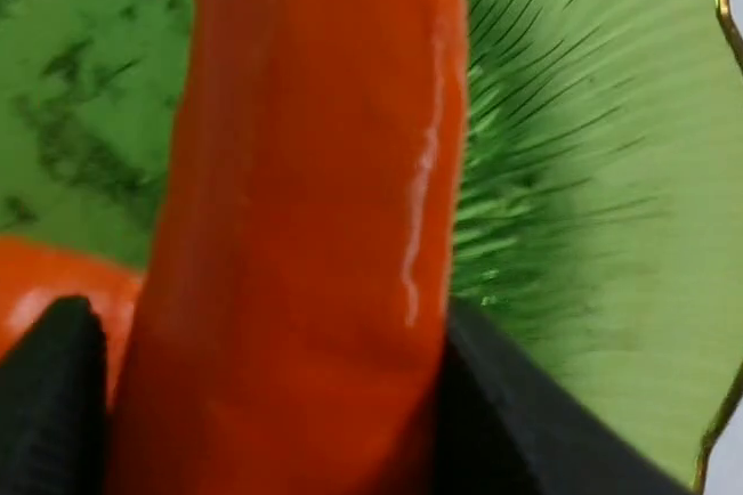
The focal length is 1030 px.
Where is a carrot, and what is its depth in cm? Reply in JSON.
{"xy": [272, 410], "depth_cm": 9.3}
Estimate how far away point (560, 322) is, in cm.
24.5
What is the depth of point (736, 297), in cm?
23.0
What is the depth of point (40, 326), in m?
0.105
